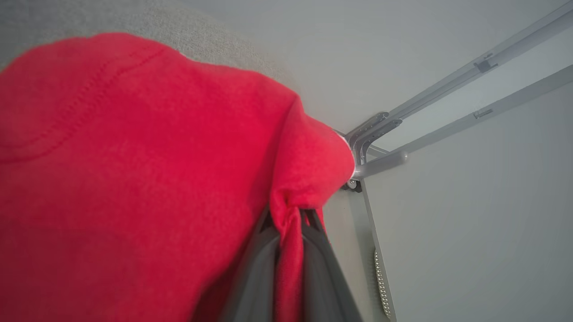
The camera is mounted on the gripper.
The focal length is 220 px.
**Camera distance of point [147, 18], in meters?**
About 0.178 m from the camera.

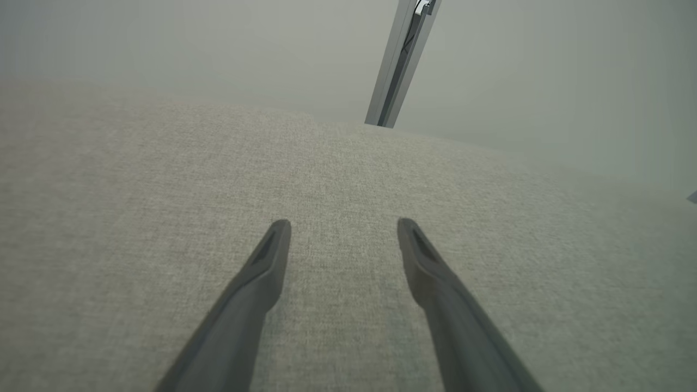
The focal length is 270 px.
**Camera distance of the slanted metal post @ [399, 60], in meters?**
About 0.523 m from the camera.

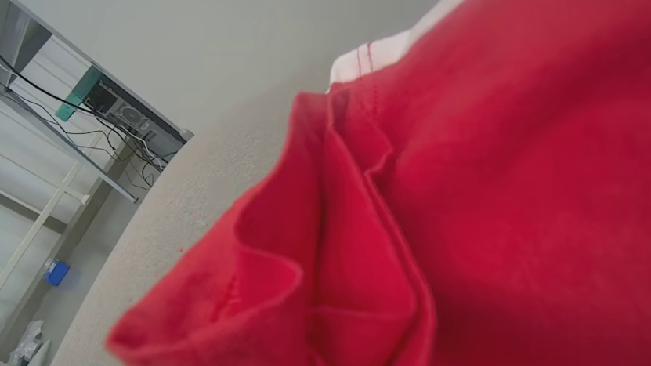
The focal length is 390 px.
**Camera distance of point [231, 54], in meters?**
About 0.786 m from the camera.

